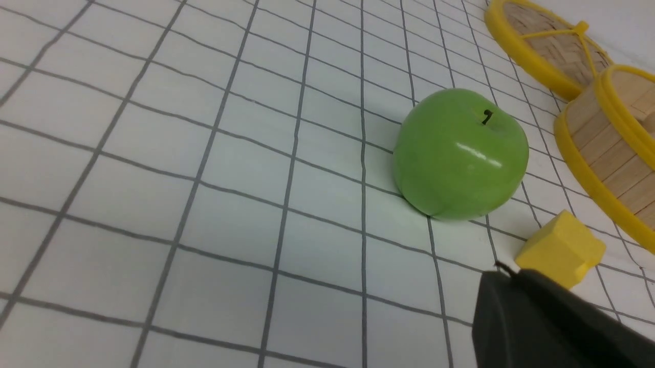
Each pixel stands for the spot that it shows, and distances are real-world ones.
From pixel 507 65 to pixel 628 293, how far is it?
0.280m

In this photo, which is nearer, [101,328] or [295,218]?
[101,328]

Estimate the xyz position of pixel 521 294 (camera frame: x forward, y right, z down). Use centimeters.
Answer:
(10.2, 4.2, 2.3)

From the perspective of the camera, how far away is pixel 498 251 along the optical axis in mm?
303

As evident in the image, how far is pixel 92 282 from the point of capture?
17.8 cm

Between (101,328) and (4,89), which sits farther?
(4,89)

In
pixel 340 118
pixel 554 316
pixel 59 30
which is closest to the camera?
pixel 554 316

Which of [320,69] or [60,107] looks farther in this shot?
[320,69]

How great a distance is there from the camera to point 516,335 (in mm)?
89

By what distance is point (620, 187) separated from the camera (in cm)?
38.9

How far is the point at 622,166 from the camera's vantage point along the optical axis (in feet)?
1.265

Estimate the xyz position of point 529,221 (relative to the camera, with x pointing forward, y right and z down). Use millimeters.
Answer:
(343, 147, 23)

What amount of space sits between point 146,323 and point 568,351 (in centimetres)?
14.8

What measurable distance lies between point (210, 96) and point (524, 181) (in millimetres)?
255

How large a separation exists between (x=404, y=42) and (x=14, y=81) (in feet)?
1.064

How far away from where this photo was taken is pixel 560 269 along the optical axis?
288 mm

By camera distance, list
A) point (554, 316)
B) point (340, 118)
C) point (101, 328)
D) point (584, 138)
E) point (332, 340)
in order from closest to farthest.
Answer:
1. point (554, 316)
2. point (101, 328)
3. point (332, 340)
4. point (340, 118)
5. point (584, 138)

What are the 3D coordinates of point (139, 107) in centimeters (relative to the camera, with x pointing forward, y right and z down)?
(24.4, -10.0, -4.3)

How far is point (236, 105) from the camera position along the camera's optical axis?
0.279 metres

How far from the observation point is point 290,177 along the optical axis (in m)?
0.261

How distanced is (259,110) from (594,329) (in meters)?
0.231

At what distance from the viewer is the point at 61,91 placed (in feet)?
0.752

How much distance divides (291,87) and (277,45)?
4.5 cm
